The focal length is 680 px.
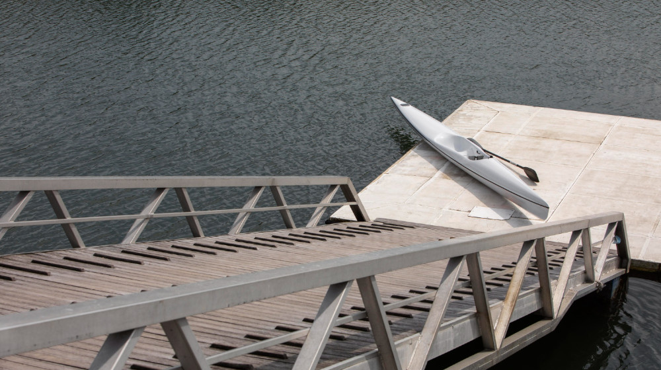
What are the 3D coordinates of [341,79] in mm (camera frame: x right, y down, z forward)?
(407, -3937, 25312)

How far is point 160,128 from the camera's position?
20.4 meters

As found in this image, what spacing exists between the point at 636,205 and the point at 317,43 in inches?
680

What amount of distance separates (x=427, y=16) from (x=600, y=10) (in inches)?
357

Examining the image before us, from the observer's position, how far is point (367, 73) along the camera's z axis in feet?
85.1

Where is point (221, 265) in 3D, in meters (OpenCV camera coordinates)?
(-1.14, 0.85, 7.09)

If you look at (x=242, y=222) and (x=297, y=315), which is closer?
(x=297, y=315)

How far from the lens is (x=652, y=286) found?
39.4 ft

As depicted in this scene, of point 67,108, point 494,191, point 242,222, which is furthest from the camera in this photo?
point 67,108

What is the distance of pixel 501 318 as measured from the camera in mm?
6438

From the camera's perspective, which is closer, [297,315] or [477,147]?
[297,315]

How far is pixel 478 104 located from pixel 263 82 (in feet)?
25.5

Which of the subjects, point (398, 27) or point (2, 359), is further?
point (398, 27)

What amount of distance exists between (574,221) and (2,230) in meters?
5.95

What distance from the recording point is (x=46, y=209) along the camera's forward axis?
15398mm

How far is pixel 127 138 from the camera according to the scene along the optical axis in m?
19.5

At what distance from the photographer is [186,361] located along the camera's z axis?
10.4ft

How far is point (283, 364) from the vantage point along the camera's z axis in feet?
14.7

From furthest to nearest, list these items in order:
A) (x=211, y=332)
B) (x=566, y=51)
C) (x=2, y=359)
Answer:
(x=566, y=51), (x=211, y=332), (x=2, y=359)

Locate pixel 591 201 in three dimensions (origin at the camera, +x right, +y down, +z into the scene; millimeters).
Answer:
(5833, 376, 15125)

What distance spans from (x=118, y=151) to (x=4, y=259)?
41.6 feet

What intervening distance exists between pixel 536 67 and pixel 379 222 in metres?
17.2

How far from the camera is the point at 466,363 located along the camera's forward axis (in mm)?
6039
